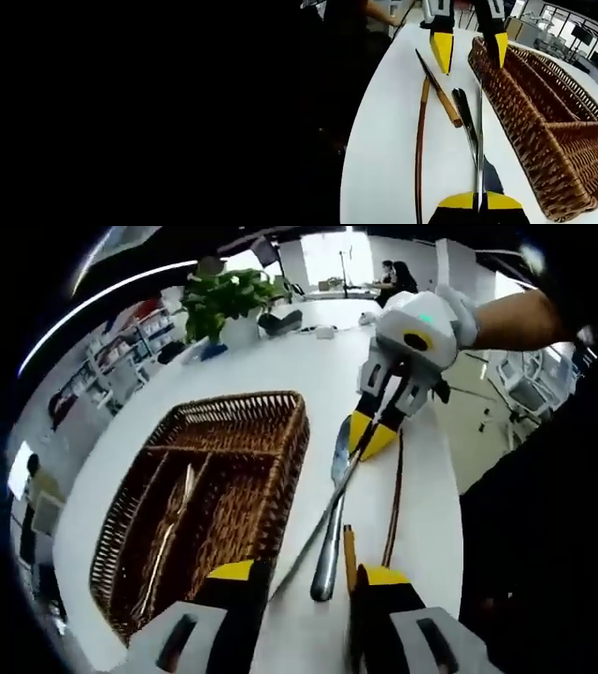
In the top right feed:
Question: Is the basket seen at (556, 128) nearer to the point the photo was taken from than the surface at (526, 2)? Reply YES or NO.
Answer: YES

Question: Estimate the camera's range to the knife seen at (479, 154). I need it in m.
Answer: 0.153 meters

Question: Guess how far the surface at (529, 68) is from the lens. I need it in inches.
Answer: 9.8 inches

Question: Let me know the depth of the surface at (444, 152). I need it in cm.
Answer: 15.1 centimeters

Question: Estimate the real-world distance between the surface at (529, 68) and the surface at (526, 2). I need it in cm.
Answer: 588.5 centimeters

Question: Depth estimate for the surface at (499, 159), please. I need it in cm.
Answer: 15.3 centimeters

